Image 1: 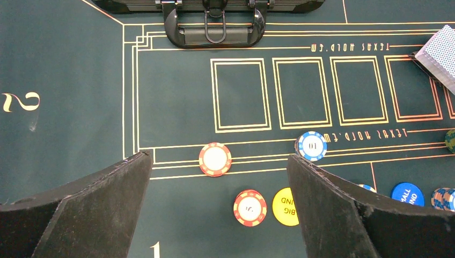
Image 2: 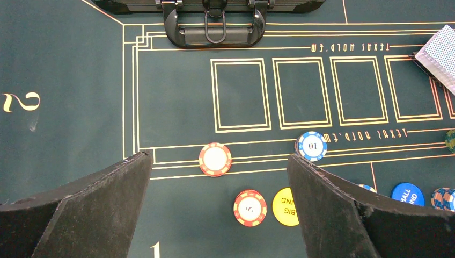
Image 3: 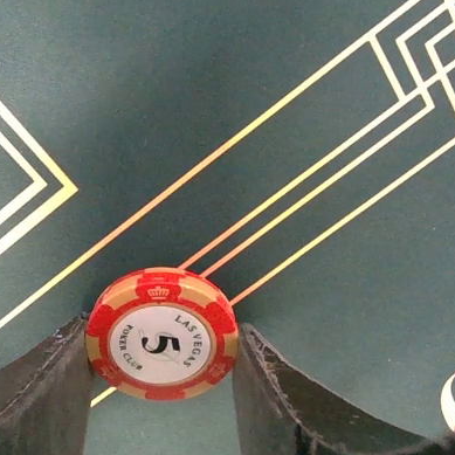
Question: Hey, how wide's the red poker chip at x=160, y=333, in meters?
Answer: 0.040

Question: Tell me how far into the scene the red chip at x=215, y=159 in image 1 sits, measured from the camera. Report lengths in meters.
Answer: 0.279

